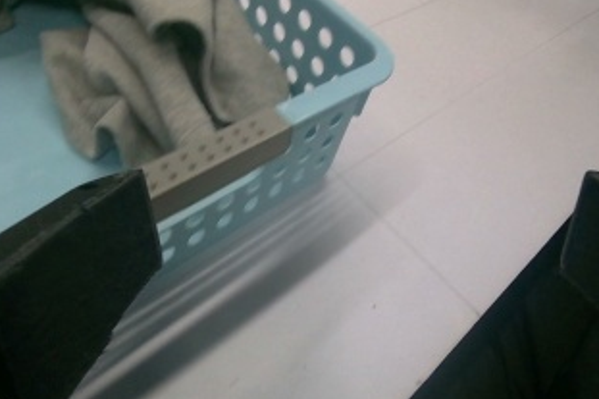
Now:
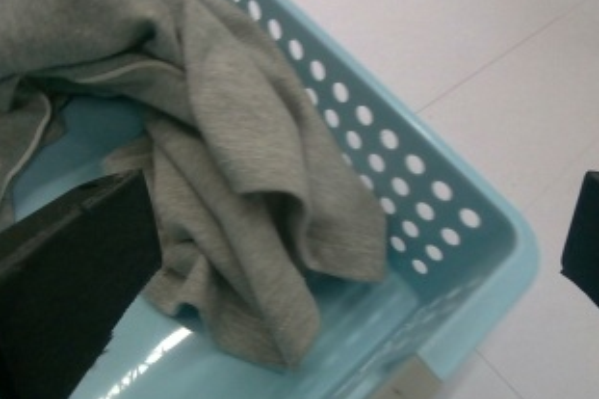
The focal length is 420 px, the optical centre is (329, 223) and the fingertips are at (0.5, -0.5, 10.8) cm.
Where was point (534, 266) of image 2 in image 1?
[388, 69]
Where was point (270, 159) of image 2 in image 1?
[179, 1]
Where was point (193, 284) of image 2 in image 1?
[111, 114]
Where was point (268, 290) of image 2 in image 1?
[172, 109]
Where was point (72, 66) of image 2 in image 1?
out of view
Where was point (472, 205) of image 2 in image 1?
[348, 42]
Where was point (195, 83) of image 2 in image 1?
out of view
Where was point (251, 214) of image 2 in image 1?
[164, 58]
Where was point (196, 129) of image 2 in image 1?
[126, 3]
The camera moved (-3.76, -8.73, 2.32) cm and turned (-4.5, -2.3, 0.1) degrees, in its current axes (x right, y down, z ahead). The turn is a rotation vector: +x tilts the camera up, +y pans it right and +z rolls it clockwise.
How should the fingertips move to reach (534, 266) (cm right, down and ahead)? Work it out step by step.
Same point in image 1: (388, 69)
Lens distortion: small
Without the rotation = (388, 69) rotated by (4.5, 2.3, -0.1) degrees = (407, 29)
Parallax in y = 29 - 266 = -237 px
Pixels from centre = 29 - 223 = -194 px
Depth = (focal length * move down - pixels from centre * move ahead) / parallax = (420 * (-8.73) - (-194) * 2.32) / (-237) = (-3666.6 - (-450.08)) / (-237) = -3216.52 / (-237) = 13.6 cm
Right of the camera = (x - centre x) * depth / focal length = (534 - 329) * 13.6 / 420 = 6.6 cm
Down from the camera = (y - centre y) * depth / focal length = (266 - 223) * 13.6 / 420 = 1.4 cm
From the fingertips = (right, down, depth) - fingertips = (6.6, 1.4, 13.6) - (0.5, -0.5, 10.8) = (6.1, 1.9, 2.8) cm
Between the fingers? no
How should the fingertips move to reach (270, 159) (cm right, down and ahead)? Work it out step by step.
Same point in image 1: (179, 1)
Lens distortion: small
Without the rotation = (179, 1) rotated by (4.5, 2.3, -0.1) degrees = (191, -39)
Parallax in y = -39 - 159 = -198 px
Pixels from centre = -39 - 223 = -262 px
Depth = (focal length * move down - pixels from centre * move ahead) / parallax = (420 * (-8.73) - (-262) * 2.32) / (-198) = (-3666.6 - (-607.84)) / (-198) = -3058.76 / (-198) = 15.4 cm
Right of the camera = (x - centre x) * depth / focal length = (270 - 329) * 15.4 / 420 = -2.2 cm
Down from the camera = (y - centre y) * depth / focal length = (159 - 223) * 15.4 / 420 = -2.3 cm
From the fingertips = (right, down, depth) - fingertips = (-2.2, -2.3, 15.4) - (0.5, -0.5, 10.8) = (-2.7, -1.8, 4.6) cm
Between the fingers? no
